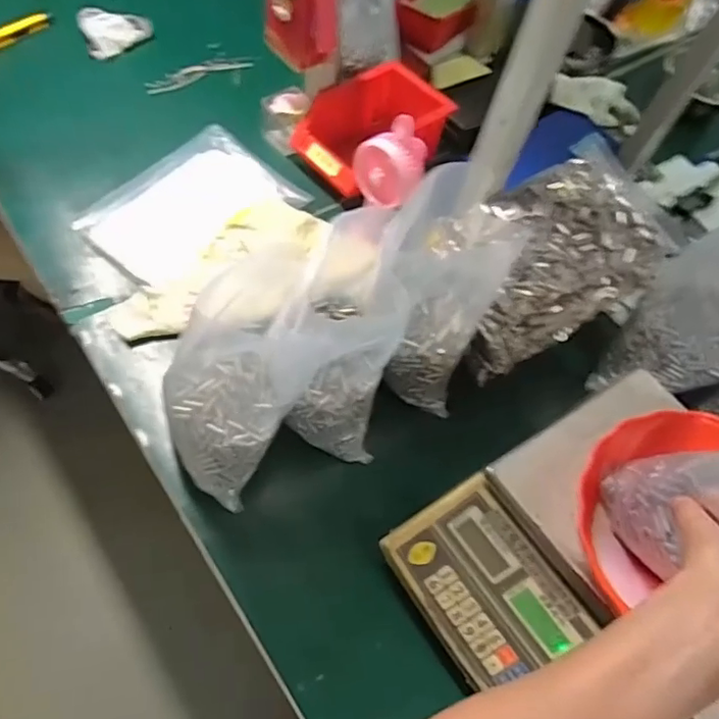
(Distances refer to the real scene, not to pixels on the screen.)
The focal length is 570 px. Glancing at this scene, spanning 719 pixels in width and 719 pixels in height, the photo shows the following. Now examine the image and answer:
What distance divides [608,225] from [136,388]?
536 millimetres

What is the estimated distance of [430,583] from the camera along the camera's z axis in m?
0.512

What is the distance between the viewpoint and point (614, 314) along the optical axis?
762 mm

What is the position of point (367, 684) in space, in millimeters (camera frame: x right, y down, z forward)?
(6, 298, 498)

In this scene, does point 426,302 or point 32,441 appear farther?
point 32,441

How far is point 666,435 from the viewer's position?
0.519 meters

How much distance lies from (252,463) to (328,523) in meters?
0.096

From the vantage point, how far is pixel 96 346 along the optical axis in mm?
623

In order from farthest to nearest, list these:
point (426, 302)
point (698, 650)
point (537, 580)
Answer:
point (426, 302), point (537, 580), point (698, 650)

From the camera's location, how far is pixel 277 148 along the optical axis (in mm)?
836

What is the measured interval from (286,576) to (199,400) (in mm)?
188

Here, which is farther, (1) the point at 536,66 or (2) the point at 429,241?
(2) the point at 429,241

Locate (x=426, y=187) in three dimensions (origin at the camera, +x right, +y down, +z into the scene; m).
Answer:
(0.056, -0.151, 0.548)

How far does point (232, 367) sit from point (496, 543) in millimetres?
289

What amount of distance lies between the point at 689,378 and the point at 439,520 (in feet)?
1.060

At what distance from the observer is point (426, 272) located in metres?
0.600

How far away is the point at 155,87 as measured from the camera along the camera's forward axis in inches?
34.38

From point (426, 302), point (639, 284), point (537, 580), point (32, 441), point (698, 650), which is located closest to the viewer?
point (698, 650)

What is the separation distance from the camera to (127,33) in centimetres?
90.9

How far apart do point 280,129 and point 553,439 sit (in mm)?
561

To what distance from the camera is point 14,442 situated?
53.95 inches

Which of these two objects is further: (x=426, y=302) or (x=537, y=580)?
(x=426, y=302)

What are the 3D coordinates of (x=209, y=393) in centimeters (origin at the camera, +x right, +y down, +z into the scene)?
(-14.1, 3.3, 51.9)
